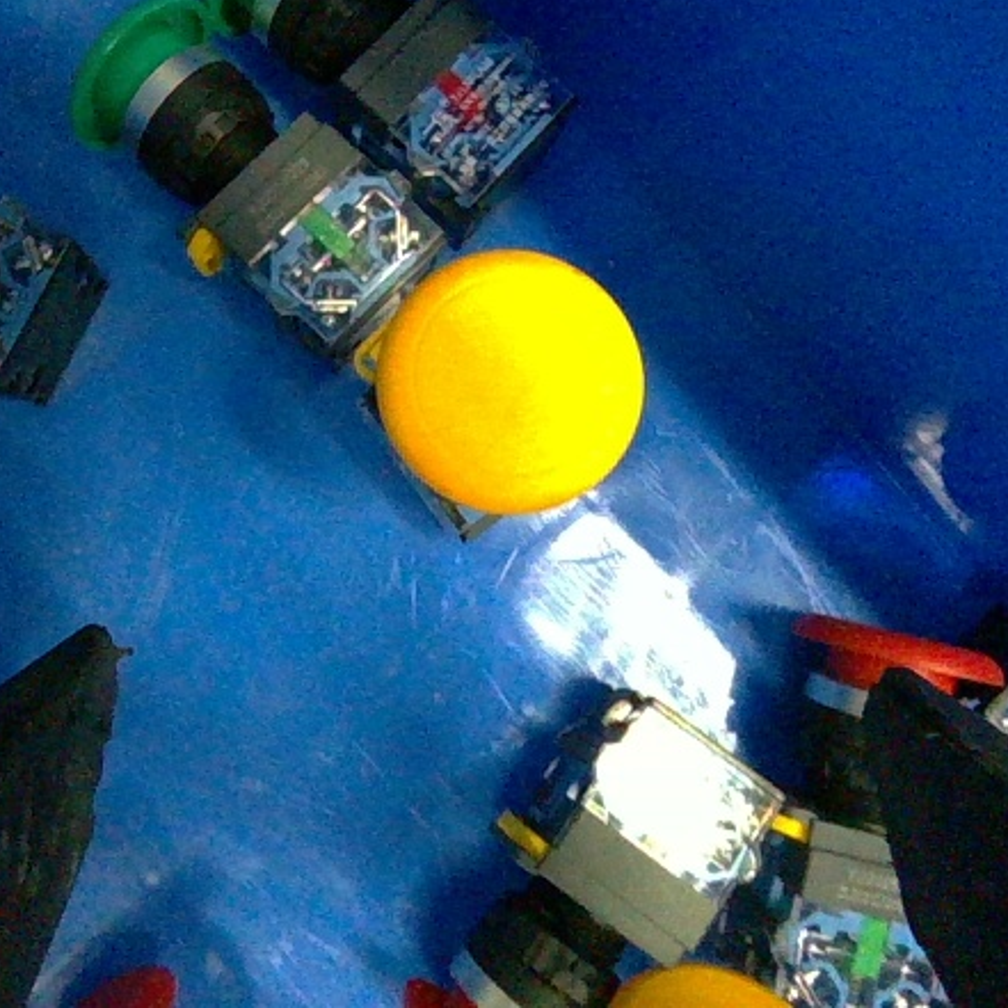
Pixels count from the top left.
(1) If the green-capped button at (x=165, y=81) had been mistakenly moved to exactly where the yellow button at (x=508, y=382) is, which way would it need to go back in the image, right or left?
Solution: left
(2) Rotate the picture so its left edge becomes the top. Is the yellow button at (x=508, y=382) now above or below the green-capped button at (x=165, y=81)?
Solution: below
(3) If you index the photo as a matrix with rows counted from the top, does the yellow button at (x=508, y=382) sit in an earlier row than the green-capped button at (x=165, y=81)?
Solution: no
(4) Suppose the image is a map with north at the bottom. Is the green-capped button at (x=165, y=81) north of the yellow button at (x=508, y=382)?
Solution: no
